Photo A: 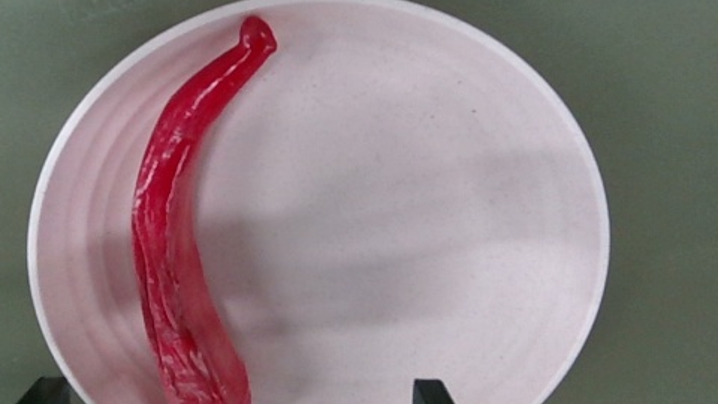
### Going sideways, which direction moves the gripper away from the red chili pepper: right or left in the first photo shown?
Right.

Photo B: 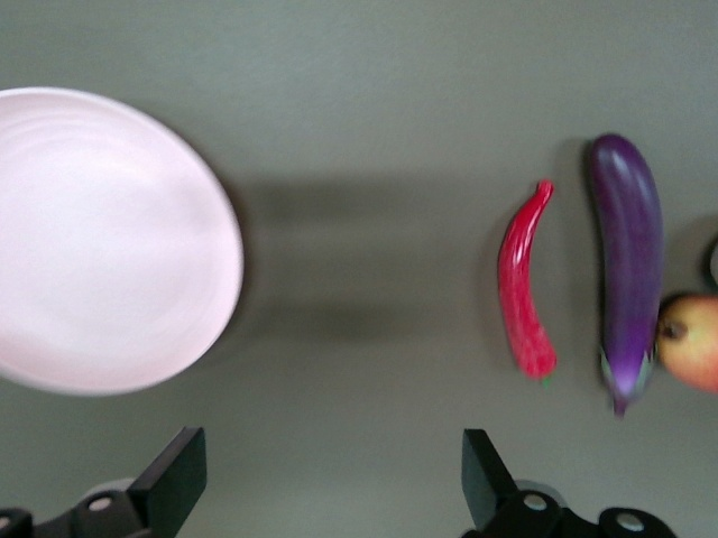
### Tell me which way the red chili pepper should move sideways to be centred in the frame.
Left.

